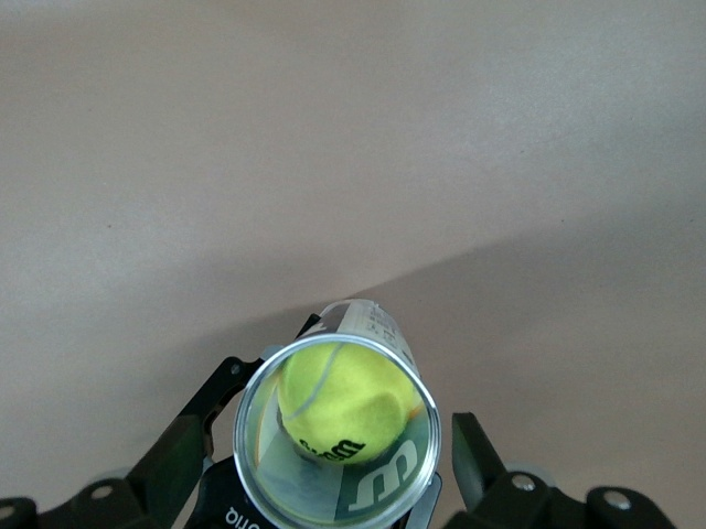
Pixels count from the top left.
Still short of the can located at (298, 490) after the jaws advance 0.04 m straight ahead?
A. Yes B. No
Answer: B.
Before grasping the can located at (298, 490), does the gripper need to go left?
A. No B. Yes
Answer: B.
Quick check: fingertips to the ball located at (346, 401), along the approach axis, how far?
A. 0.048 m B. 0.012 m C. 0.024 m
Answer: C.
The can located at (298, 490): how far above or below the gripper axis, as the wrist camera sees it?
A. up: 0.042 m B. down: 0.042 m
Answer: B.
How far is the ball located at (346, 401) displaced sideways from the gripper fingers?
Answer: right: 0.007 m
